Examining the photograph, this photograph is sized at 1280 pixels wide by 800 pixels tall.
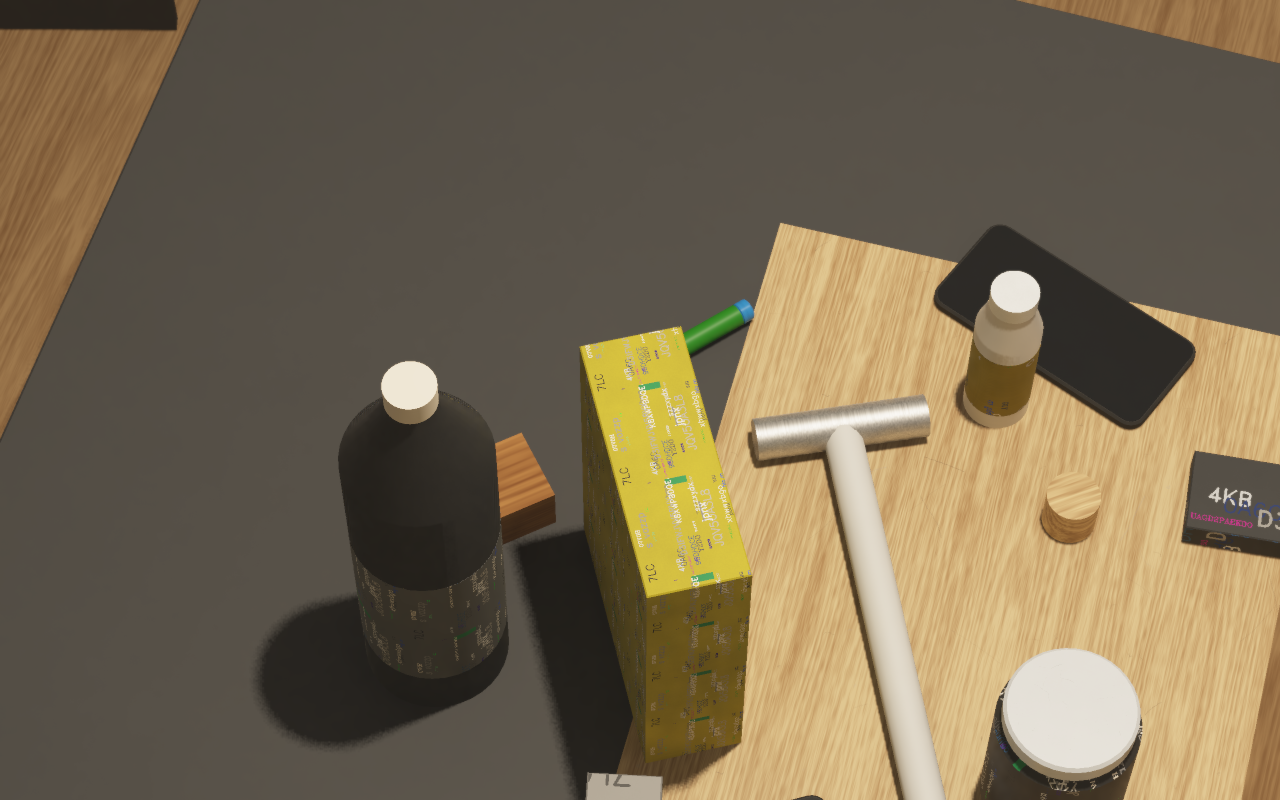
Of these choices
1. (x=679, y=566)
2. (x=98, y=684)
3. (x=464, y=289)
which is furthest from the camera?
(x=464, y=289)

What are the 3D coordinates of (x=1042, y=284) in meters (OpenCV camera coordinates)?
(0.261, -0.075, 2.235)

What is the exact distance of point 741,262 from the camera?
2.255 metres

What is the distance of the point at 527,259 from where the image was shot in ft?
7.400

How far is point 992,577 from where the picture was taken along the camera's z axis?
84.11 inches

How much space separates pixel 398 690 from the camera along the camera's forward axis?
2.086 metres

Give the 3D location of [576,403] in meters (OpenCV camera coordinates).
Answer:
(-0.041, 0.002, 2.201)

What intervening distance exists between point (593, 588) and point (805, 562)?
0.133m

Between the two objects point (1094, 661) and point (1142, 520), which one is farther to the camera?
point (1142, 520)

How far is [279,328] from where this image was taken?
222.8 cm

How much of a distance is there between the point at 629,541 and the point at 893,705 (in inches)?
9.68

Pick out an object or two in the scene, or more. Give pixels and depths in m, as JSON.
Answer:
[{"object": "marker", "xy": [718, 325], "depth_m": 2.212}, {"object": "jar", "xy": [1063, 731], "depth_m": 1.954}]

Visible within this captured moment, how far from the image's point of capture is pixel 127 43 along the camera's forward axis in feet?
10.914

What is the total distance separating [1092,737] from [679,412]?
0.978 ft

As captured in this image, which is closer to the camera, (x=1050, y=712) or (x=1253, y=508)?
(x=1050, y=712)

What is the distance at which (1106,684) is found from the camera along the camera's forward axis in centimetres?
196.8

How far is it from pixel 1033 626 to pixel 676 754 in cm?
23.7

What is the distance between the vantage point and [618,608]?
2.043m
